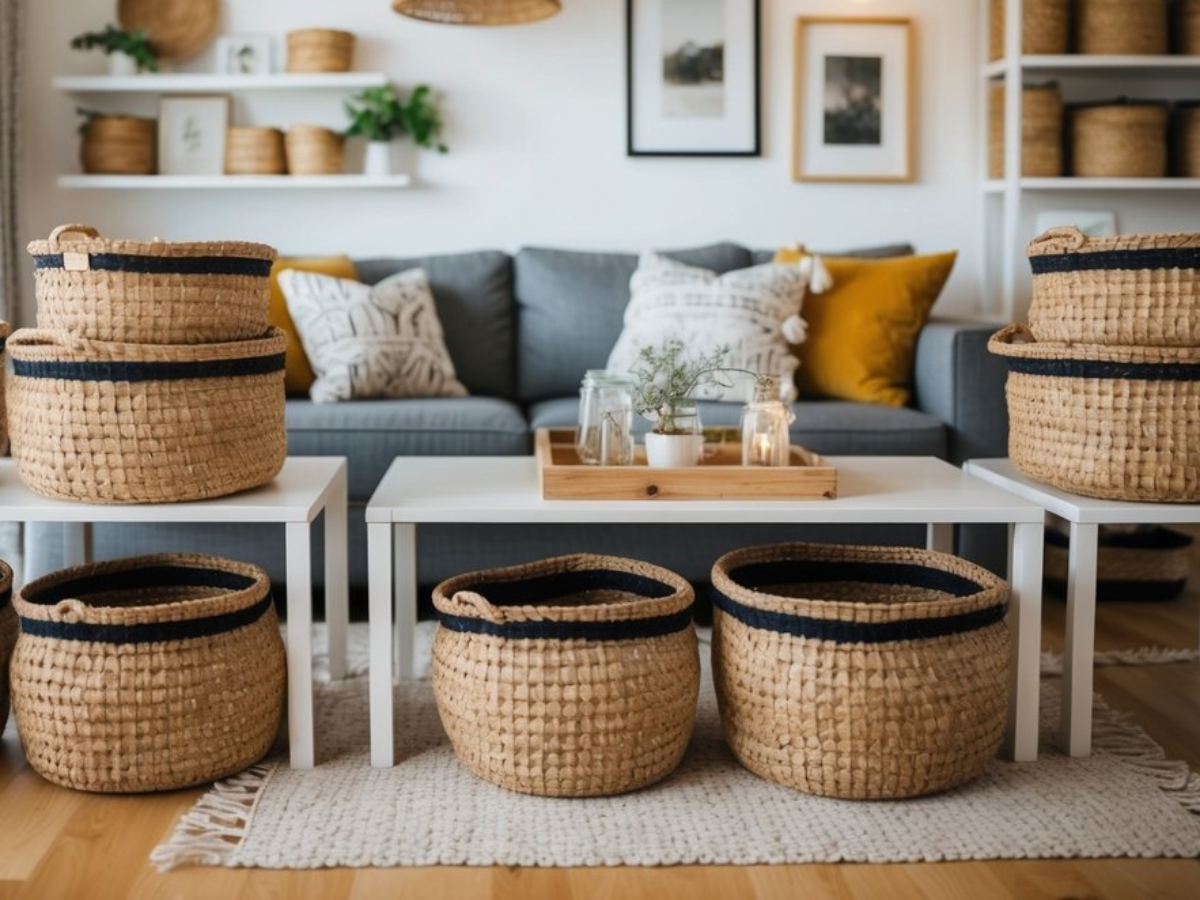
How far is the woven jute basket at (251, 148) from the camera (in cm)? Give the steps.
Opposite edges: (224, 151), (285, 151)
True size ≈ 18.0 cm
Apparent size = 285 - 224 = 61 px
Focal length ≈ 1210 px
Depth = focal length · true size / apparent size = 1210 · 18.0 / 61 = 357.0 cm
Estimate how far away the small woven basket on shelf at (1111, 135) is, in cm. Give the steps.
Opposite edges: (1067, 139), (1167, 139)
True size ≈ 28.9 cm
Apparent size = 1167 - 1067 = 100 px
Depth = focal length · true size / apparent size = 1210 · 28.9 / 100 = 349.7 cm
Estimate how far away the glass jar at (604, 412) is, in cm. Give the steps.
Opposite edges: (603, 370), (603, 465)
True size ≈ 16.4 cm
Apparent size = 465 - 370 = 95 px
Depth = focal length · true size / apparent size = 1210 · 16.4 / 95 = 208.9 cm
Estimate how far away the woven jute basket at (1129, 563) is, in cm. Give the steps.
Opposite edges: (1044, 561), (1193, 561)
True size ≈ 35.0 cm
Apparent size = 1193 - 1044 = 149 px
Depth = focal length · true size / apparent size = 1210 · 35.0 / 149 = 284.2 cm
